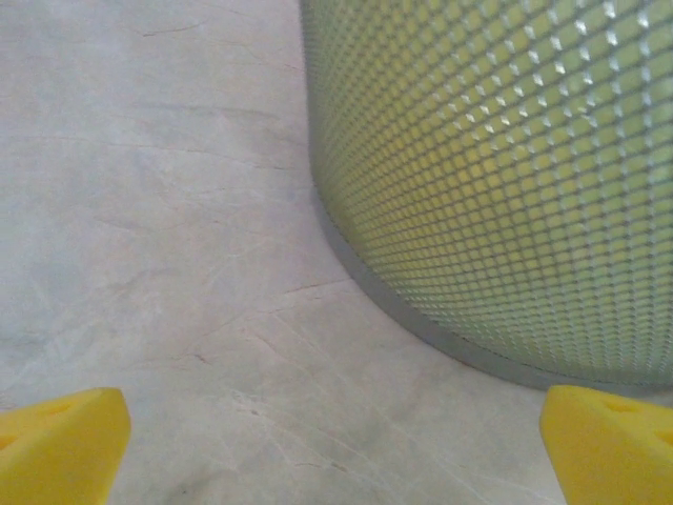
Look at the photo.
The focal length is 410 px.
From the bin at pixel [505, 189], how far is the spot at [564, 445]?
~0.055 meters
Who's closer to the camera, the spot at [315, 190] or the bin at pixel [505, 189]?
the bin at pixel [505, 189]
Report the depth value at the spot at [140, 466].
~0.126 meters
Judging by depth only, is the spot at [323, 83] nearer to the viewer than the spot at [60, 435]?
no
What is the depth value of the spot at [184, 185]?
~0.194 meters
